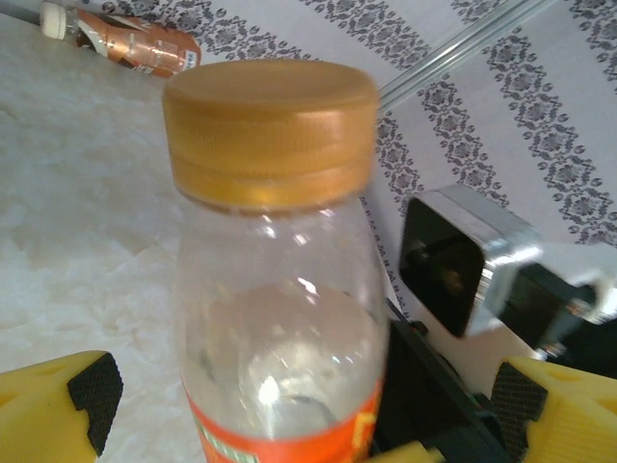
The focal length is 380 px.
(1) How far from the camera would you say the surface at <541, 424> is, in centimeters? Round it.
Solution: 8 centimeters
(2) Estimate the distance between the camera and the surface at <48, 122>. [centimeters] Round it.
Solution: 37 centimeters
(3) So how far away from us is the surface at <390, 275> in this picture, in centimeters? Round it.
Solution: 78 centimeters
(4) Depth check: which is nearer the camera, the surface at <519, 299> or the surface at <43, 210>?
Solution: The surface at <519, 299>
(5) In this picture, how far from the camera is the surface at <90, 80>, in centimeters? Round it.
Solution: 42 centimeters
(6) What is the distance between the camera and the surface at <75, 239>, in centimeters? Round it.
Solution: 34 centimeters
